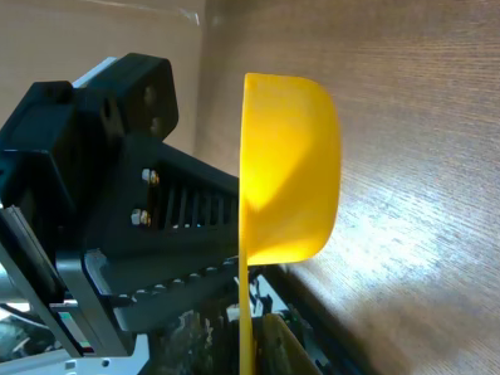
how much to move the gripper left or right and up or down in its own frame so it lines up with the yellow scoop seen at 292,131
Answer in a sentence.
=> The alignment correction needed for the yellow scoop seen at 292,131 in gripper coordinates is 1.5 cm right and 3.9 cm up.
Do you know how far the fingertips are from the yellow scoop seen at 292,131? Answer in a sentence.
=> The distance separating the yellow scoop seen at 292,131 from the fingertips is 5.2 cm.
